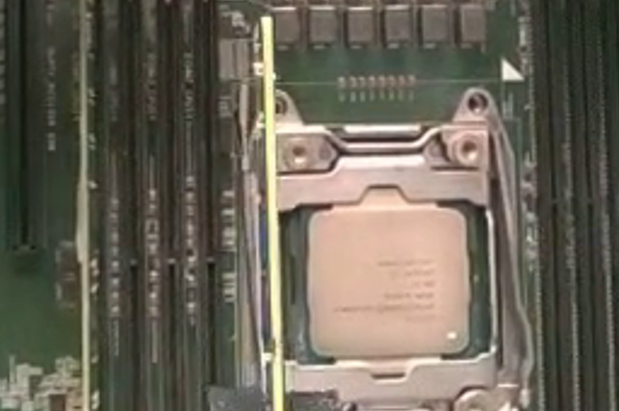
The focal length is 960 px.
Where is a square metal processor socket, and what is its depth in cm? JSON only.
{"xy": [390, 274], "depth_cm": 25.5}
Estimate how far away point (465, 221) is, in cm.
25.8
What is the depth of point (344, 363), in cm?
25.4
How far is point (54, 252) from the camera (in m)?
0.26
